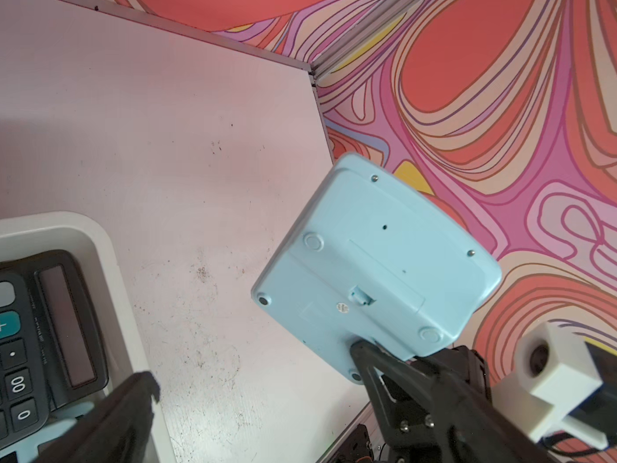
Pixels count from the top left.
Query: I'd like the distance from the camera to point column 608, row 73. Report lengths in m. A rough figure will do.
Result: 0.45 meters.
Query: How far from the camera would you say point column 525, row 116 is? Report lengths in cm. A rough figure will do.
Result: 52 centimeters.
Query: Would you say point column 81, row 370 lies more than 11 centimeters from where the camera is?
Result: Yep.
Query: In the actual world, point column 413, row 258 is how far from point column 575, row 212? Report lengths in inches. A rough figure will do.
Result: 19 inches.
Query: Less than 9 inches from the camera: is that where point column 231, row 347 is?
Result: Nope.
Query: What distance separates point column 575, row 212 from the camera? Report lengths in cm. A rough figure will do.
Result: 50 centimeters.
